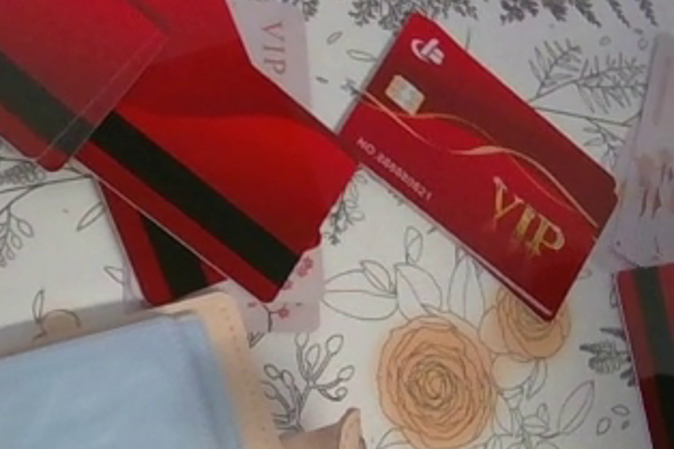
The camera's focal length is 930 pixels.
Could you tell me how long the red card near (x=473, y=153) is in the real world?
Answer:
8.7 centimetres
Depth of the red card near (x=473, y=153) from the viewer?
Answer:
27.7 centimetres
